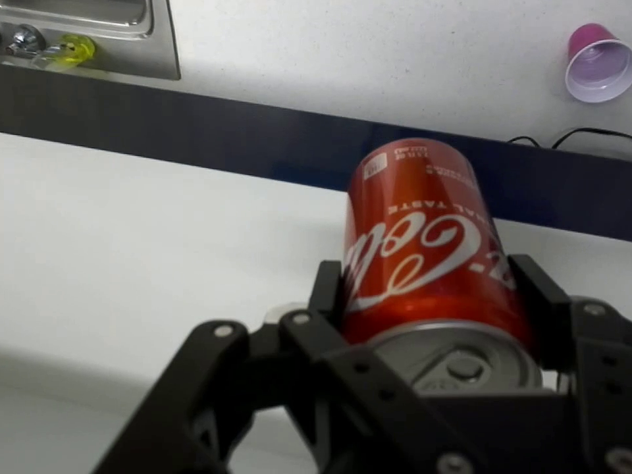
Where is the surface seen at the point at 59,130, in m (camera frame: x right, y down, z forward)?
(-0.139, -0.058, 0.265)

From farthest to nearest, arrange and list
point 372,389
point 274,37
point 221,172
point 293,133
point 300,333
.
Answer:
point 274,37 → point 293,133 → point 221,172 → point 300,333 → point 372,389

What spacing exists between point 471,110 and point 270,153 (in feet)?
2.338

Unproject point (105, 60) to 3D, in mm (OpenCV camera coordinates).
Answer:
(-423, -356, 981)

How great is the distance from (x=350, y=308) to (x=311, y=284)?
14.5 cm

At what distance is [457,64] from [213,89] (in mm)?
474

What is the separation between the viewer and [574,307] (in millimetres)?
123

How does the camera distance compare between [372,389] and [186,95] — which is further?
[186,95]

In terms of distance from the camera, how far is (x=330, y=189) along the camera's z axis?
0.237 m

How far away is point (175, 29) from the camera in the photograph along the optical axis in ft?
2.956

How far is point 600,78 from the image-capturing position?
2.335 feet

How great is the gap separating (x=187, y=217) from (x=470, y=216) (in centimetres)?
17.0

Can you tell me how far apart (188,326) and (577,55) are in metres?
0.643

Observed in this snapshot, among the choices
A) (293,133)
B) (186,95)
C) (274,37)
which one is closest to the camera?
(293,133)

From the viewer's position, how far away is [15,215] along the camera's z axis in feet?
1.008

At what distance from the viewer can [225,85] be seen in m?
0.959

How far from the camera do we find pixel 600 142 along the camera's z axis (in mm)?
850

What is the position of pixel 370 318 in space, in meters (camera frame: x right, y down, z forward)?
(0.015, 0.023, 0.133)

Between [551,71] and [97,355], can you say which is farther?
[551,71]

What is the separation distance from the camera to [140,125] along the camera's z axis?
0.895 ft

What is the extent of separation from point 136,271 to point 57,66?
77.2 centimetres

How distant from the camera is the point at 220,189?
253mm

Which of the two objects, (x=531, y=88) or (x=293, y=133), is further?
(x=531, y=88)
